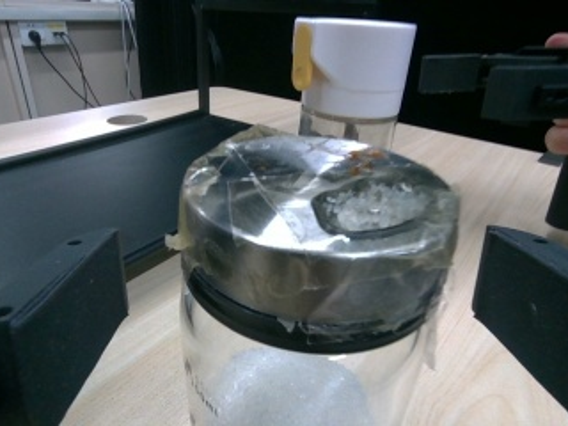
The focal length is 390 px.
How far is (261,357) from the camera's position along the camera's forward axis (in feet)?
0.240

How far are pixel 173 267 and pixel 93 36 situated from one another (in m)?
1.667

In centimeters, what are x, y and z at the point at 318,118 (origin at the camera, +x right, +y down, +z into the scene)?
(2.0, -5.4, 22.2)

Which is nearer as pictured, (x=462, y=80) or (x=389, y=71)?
(x=389, y=71)

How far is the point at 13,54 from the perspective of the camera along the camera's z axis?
1.326m

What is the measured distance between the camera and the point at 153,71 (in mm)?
1496

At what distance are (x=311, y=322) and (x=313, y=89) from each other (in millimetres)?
170

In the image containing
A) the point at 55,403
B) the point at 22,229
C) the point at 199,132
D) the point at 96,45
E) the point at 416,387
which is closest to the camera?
the point at 55,403

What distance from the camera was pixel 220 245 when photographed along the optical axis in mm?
68

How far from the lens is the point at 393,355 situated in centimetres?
7.6

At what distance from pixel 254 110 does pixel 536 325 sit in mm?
517

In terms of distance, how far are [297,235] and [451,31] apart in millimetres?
1099

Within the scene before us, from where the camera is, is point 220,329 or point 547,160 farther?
point 547,160

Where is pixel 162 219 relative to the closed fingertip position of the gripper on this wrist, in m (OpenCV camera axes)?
(-0.087, -0.003, 0.144)

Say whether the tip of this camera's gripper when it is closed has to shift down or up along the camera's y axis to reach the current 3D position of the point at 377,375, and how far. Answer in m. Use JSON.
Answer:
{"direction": "down", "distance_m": 0.025}

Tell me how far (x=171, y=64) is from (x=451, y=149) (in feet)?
4.207

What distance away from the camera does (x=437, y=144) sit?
47.9 cm

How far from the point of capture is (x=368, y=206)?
0.250ft

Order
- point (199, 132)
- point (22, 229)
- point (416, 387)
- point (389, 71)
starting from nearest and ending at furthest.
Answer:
point (416, 387)
point (389, 71)
point (22, 229)
point (199, 132)

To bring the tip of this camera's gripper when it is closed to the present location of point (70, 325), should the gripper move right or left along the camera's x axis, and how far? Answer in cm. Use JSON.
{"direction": "left", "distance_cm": 4.5}

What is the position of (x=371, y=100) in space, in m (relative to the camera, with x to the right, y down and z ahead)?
(0.046, -0.059, 0.205)

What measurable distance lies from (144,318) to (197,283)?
0.419 ft

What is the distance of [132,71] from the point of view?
1714 millimetres

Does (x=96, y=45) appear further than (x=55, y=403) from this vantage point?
Yes

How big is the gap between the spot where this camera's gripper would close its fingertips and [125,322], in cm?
11.7

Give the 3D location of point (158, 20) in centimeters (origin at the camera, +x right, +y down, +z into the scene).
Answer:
(-46.1, -70.9, 139.5)

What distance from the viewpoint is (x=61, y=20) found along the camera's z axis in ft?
4.614
